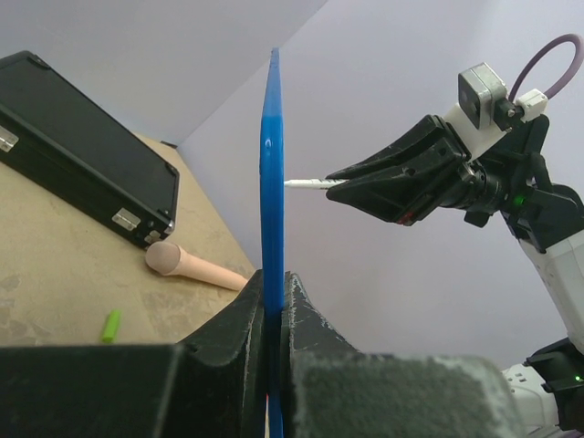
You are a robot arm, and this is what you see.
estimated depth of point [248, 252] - 89cm
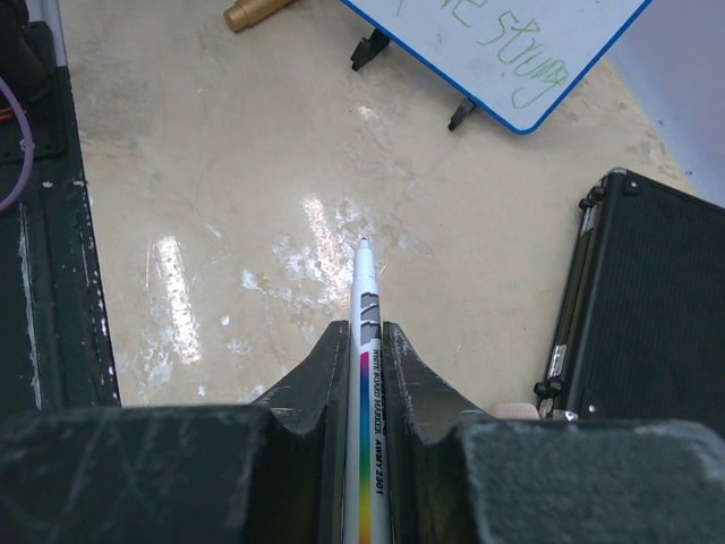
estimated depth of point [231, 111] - 53cm
